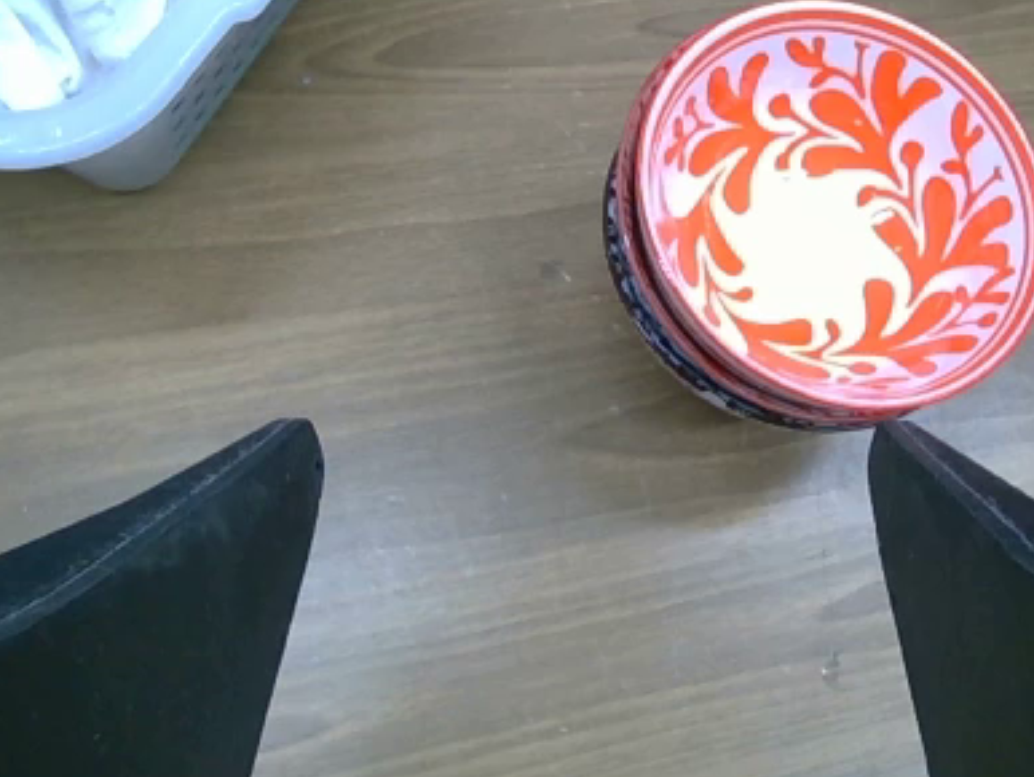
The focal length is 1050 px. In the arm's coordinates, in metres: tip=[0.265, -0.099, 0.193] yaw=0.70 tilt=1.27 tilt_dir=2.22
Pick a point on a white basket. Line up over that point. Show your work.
White basket: at (121, 135)
Going straight down, the gripper lands at: (520, 604)
Offset right in the image ≈ -0.098 m
Offset up in the image ≈ 0.087 m
Image right, in the arm's axes = (cos(yaw), sin(yaw)) = (cos(0.70), sin(0.70)) = (0.765, 0.644)
Image up, in the arm's axes = (-sin(yaw), cos(yaw)) = (-0.644, 0.765)
Move = offset right × image right + offset up × image up = -0.098 × (0.765, 0.644) + 0.087 × (-0.644, 0.765) = (-0.131, 0.003) m
Goal = tip + move = (0.265, -0.099) + (-0.131, 0.003) = (0.134, -0.096) m
Length of the move = √((-0.131)² + 0.003²) = 0.131 m
Lined up before moving (within 0.02 m)? 0.131 ≥ 0.02, so no
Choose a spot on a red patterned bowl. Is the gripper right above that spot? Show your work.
Red patterned bowl: at (839, 188)
Going straight down, the gripper lands at: (520, 604)
Offset right in the image ≈ 0.089 m
Offset up in the image ≈ 0.117 m
Image right, in the arm's axes = (cos(yaw), sin(yaw)) = (cos(0.70), sin(0.70)) = (0.765, 0.644)
Image up, in the arm's axes = (-sin(yaw), cos(yaw)) = (-0.644, 0.765)
Move = offset right × image right + offset up × image up = 0.089 × (0.765, 0.644) + 0.117 × (-0.644, 0.765) = (-0.007, 0.147) m
Goal = tip + move = (0.265, -0.099) + (-0.007, 0.147) = (0.258, 0.048) m
Length of the move = √((-0.007)² + 0.147²) = 0.147 m
Lined up (within 0.02 m)? 0.147 ≥ 0.02, so no
